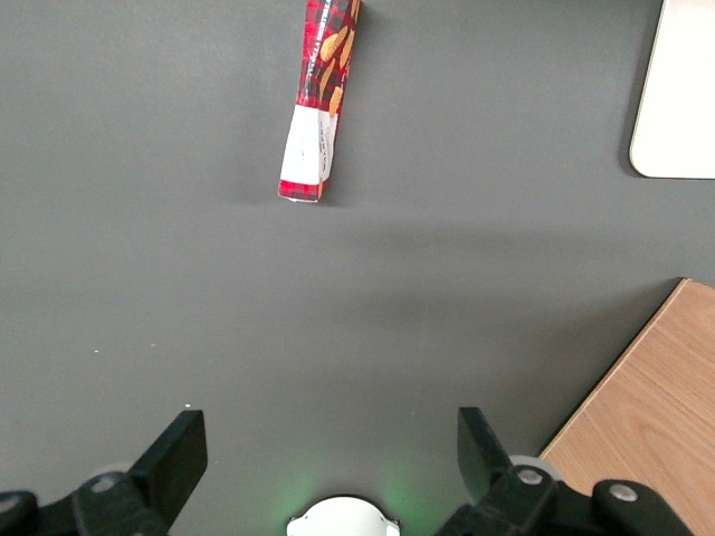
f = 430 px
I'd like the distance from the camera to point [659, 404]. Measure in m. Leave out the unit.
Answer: 0.53
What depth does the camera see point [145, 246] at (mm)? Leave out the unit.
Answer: 563
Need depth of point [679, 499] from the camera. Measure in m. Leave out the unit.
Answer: 0.47
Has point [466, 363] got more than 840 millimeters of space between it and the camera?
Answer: No.
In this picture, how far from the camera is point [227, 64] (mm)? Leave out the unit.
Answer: 492
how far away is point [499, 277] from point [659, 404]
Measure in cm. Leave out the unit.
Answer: 25
